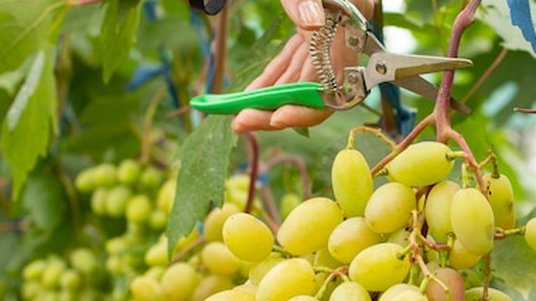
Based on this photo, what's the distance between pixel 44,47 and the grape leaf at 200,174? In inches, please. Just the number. 11.5
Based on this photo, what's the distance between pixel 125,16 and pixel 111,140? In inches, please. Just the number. 13.3
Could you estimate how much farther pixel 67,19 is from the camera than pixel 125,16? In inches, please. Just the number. 6.9
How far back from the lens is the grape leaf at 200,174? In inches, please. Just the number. 37.5
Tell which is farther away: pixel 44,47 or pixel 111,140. pixel 111,140
